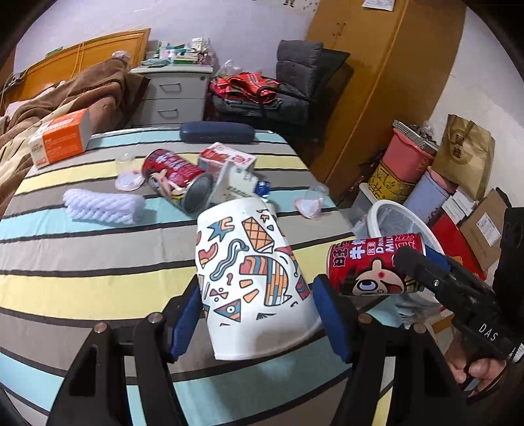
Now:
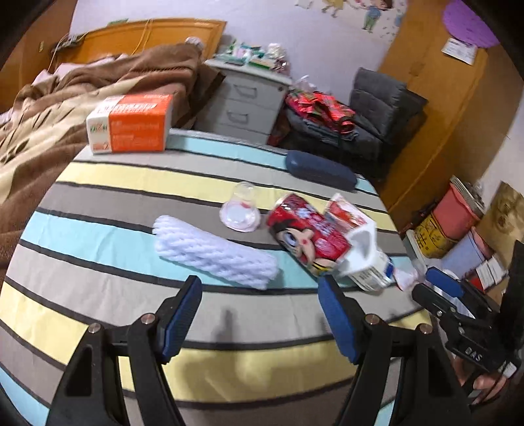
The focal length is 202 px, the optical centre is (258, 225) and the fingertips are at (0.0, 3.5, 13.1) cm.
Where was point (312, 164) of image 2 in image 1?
[203, 129]
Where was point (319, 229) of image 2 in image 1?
[171, 167]
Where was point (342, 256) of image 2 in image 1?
[192, 182]
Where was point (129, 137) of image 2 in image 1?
[58, 149]
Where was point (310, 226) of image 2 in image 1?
[165, 166]
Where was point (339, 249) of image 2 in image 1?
[187, 176]
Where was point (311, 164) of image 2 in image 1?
[202, 129]
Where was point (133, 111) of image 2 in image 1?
[58, 127]
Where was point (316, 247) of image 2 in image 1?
[170, 181]
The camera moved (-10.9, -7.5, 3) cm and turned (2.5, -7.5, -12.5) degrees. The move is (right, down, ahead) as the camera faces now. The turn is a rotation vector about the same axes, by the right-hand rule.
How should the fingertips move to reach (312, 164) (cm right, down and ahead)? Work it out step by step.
In image 1: (203, 129)
Lens distortion: too large to triangulate
Depth by eye ≈ 31.3 cm
Right of the camera ≈ 8.9 cm
Down from the camera ≈ -10.0 cm
Offset = (right, down, depth) - fingertips = (8.9, -10.0, 31.3) - (0.0, 3.5, 13.1) = (8.9, -13.5, 18.2) cm
Between the fingers? no
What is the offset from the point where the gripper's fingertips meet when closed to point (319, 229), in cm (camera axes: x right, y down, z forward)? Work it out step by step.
In image 1: (171, 167)
Lens distortion: too large to triangulate
Depth by eye ≈ 18.2 cm
Right of the camera = (x - centre x) * depth / focal length = (319 - 258) * 18.2 / 202 = 5.5 cm
Down from the camera = (y - centre y) * depth / focal length = (229 - 225) * 18.2 / 202 = 0.4 cm
Offset = (right, down, depth) - fingertips = (5.5, 0.4, 18.2) - (0.0, 3.5, 13.1) = (5.5, -3.1, 5.1) cm
Between the fingers? no
